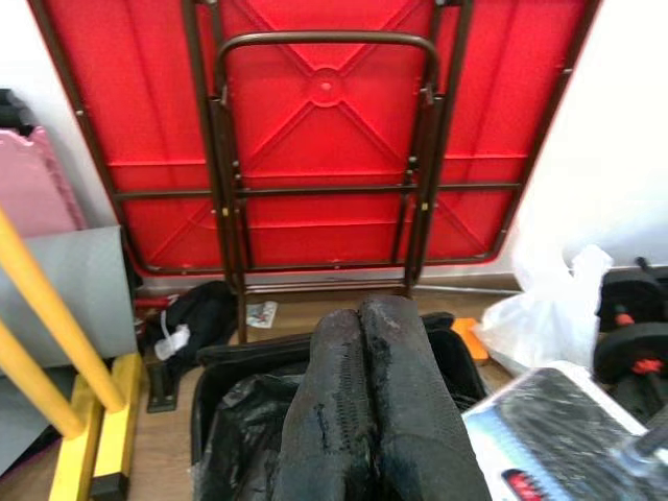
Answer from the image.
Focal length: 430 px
closer to camera: point <84, 474> or point <391, 354>?
point <391, 354>
depth from camera for point <38, 430>
Measure in millimeters.
810 mm
Looking from the camera, how much further away is point <179, 462> than point <236, 50>? Measure in millimeters.
209 mm
how far away is point <170, 39> from the camera in this shot
Measure in millimeters.
646 mm
Work out how far point <9, 152> is from the camera's viewpoint. Measure in millimeters.
740 mm
